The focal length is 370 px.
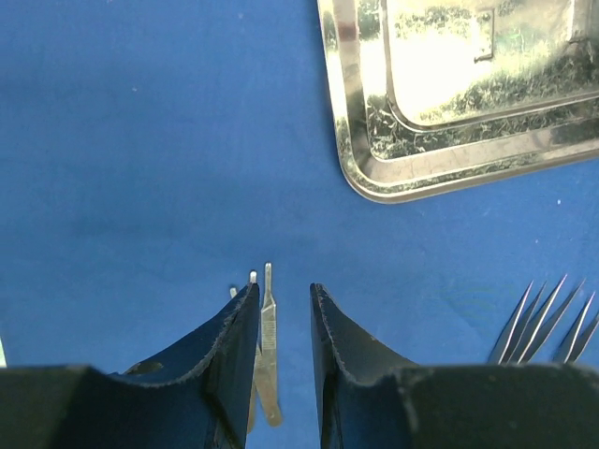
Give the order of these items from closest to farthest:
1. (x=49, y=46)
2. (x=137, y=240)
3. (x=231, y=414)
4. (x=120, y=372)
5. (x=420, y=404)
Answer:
(x=420, y=404) < (x=231, y=414) < (x=49, y=46) < (x=137, y=240) < (x=120, y=372)

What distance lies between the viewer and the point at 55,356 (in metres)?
0.221

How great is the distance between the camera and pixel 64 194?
187 millimetres

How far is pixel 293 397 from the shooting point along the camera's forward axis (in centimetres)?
26.5

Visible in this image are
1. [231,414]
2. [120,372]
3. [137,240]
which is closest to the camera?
[231,414]

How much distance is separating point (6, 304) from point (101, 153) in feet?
0.346

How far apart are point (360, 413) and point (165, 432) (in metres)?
0.028

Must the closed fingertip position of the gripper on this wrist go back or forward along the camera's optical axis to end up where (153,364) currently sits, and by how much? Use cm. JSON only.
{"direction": "back", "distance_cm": 7.5}

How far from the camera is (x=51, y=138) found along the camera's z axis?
17.8 cm

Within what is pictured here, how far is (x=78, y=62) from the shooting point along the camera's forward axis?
169mm

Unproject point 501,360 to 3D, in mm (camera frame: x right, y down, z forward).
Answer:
(153, 104, 282)

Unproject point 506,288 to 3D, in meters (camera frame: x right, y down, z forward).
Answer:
(0.142, 0.043, 0.256)

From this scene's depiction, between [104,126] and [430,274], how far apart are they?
0.210 m

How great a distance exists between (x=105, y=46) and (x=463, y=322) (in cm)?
27.5

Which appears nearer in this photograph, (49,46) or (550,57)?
(49,46)

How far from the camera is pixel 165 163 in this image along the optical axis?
0.626 ft

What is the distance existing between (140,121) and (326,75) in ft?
0.320

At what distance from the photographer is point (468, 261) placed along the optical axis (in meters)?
0.243

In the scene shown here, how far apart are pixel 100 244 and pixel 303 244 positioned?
11.4cm

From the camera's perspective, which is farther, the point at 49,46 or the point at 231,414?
the point at 49,46

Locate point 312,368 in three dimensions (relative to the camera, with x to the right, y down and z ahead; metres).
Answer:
(0.005, 0.099, 0.258)

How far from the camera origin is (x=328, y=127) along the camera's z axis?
199mm

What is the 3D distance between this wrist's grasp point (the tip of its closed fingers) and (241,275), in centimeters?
8.0

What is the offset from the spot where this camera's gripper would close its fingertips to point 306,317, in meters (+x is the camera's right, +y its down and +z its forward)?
(0.009, 0.035, 0.092)

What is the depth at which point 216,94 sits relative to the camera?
184mm

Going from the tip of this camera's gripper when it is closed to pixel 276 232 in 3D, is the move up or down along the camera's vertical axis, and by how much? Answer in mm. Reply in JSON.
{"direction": "up", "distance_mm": 22}
